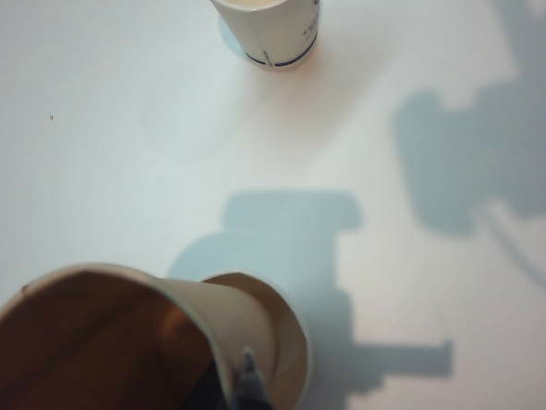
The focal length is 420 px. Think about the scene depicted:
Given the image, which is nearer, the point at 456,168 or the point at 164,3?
the point at 456,168

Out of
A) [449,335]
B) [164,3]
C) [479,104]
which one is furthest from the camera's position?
[164,3]

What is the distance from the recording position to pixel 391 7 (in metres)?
0.285

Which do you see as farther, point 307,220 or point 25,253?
point 25,253

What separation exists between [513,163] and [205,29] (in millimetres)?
224

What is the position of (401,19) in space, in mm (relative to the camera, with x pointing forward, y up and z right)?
(283, 124, 86)

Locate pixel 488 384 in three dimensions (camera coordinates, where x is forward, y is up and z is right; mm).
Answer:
(236, -100, 120)

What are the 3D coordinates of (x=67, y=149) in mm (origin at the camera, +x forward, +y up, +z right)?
(305, 40, -148)

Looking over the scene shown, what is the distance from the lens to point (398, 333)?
24.8 centimetres

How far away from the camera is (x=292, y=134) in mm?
280

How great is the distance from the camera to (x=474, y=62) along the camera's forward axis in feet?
0.886

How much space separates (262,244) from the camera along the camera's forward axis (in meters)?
0.271

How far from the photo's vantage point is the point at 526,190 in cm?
25.2

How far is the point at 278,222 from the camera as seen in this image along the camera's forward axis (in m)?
0.271

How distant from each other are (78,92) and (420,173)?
0.814ft

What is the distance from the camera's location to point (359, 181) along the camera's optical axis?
0.268 m

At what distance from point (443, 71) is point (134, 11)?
0.226 m

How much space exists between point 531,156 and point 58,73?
0.330m

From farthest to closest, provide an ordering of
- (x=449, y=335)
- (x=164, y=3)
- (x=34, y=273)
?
(x=164, y=3)
(x=34, y=273)
(x=449, y=335)

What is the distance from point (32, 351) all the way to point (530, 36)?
1.020 feet

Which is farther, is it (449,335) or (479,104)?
(479,104)

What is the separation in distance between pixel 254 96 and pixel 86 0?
0.520 ft

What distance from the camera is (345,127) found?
0.276 meters
